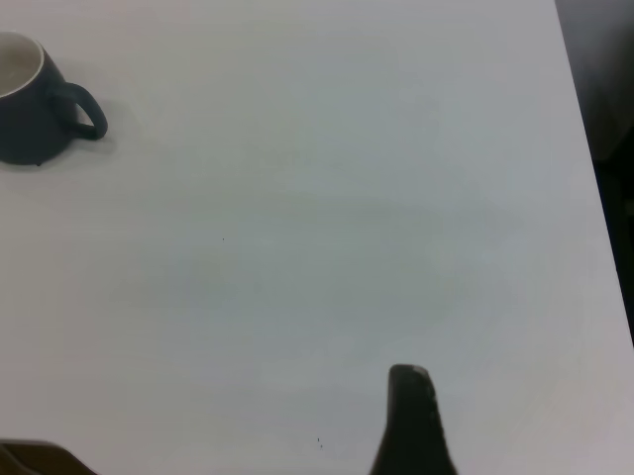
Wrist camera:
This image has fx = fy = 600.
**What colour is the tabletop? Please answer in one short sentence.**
The tabletop is white or very light grey.

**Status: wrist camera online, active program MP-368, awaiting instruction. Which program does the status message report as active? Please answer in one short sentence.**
The active program is MP-368.

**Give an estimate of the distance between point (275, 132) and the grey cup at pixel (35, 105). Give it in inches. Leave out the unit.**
8.2

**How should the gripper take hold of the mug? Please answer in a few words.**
Grasp it gently by the handle.

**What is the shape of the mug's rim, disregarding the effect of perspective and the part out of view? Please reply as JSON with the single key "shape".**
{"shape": "circular"}

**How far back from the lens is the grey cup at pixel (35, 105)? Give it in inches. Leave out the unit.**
19.3

